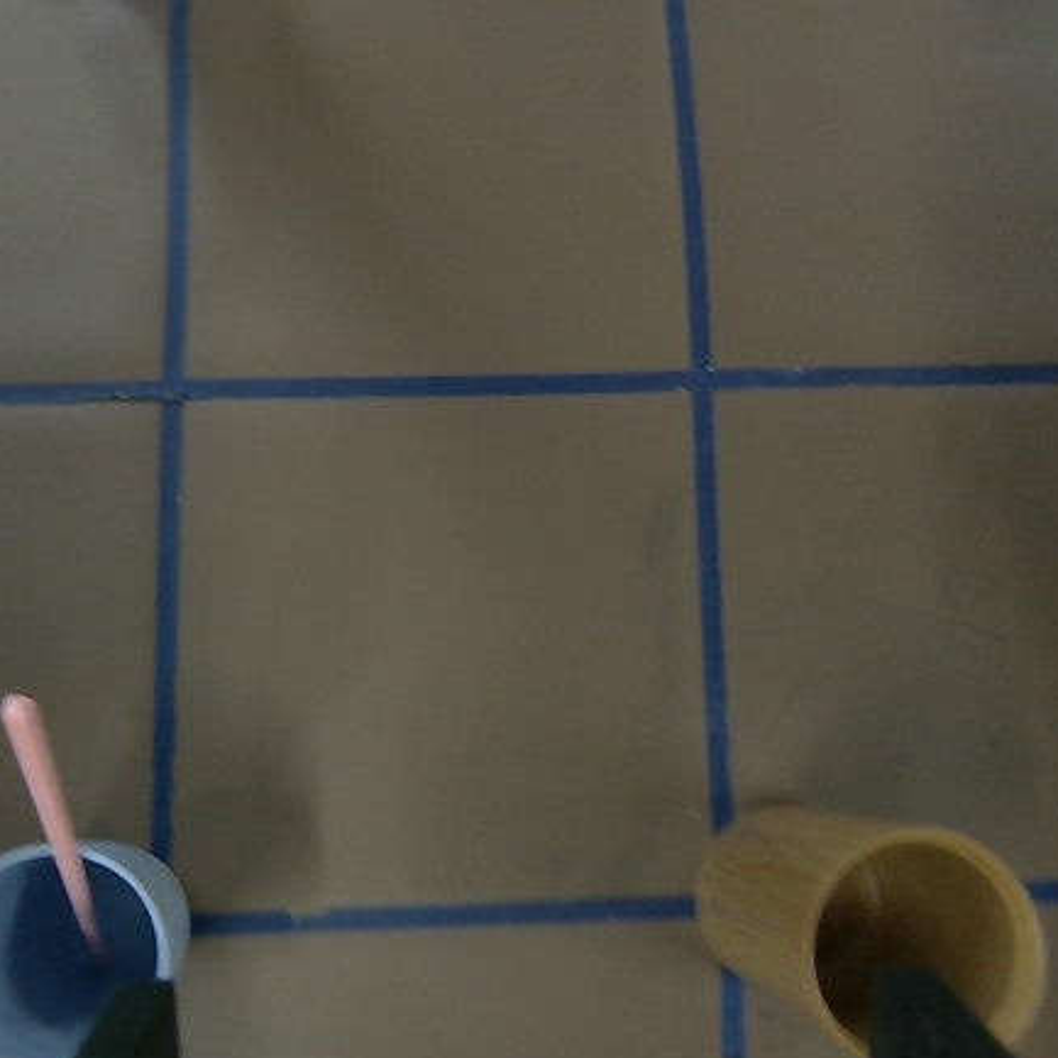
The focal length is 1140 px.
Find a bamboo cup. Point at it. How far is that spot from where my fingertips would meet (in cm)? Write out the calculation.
Where the fingertips would meet: pixel (516, 995), depth ≈ 16.0 cm
Bamboo cup: pixel (814, 897), depth ≈ 37.7 cm
Ahead = object depth - fingertip depth = 37.7 - 16.0 = 21.7 cm
Right of the fingertips ≈ 11.5 cm
Down from the fingertips ≈ 4.6 cm
Distance = sqrt(ahead^2 + right^2 + down^2) = sqrt(21.7^2 + 11.5^2 + 4.6^2) = 25.0 cm
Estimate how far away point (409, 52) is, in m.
0.54
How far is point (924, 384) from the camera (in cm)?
52.9
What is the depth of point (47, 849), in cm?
39.3
